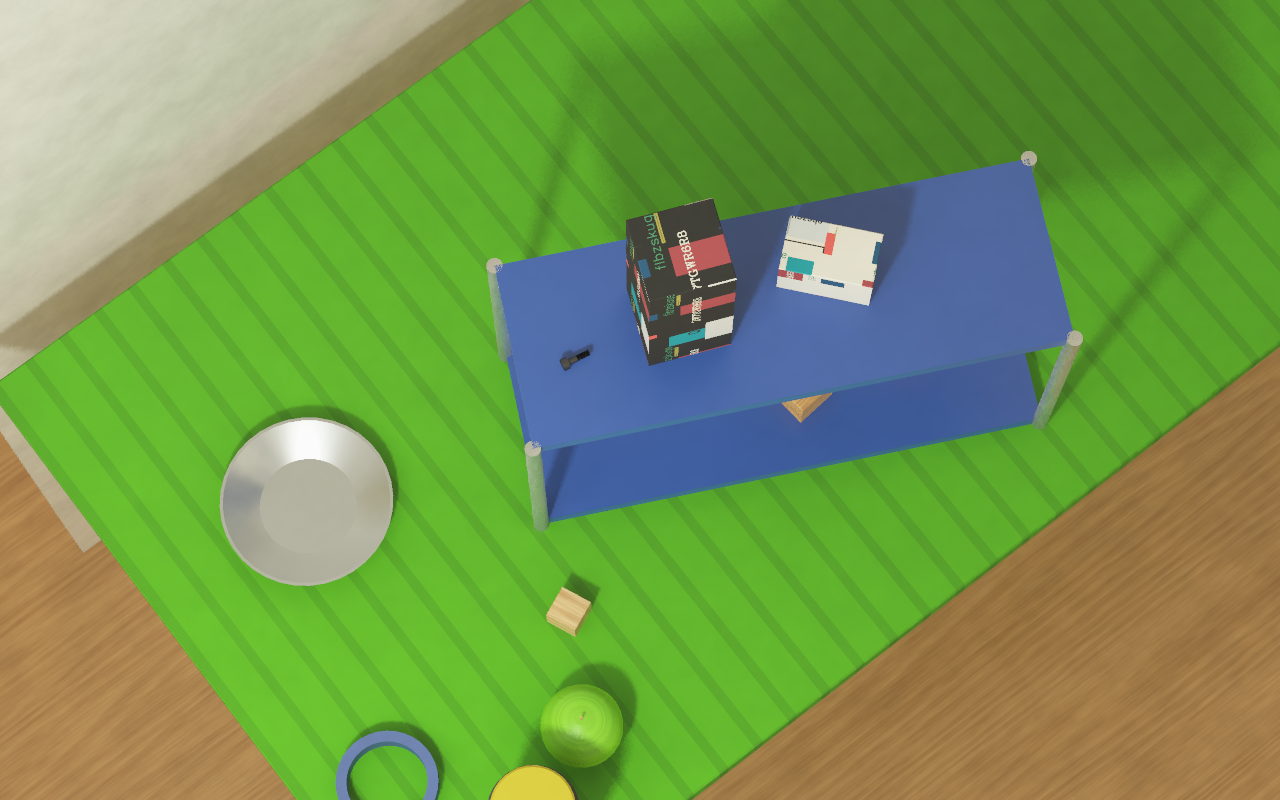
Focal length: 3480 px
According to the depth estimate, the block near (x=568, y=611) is 3.3 m from the camera.
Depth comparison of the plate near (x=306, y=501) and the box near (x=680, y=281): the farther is the plate.
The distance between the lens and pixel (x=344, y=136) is 3.5 m.
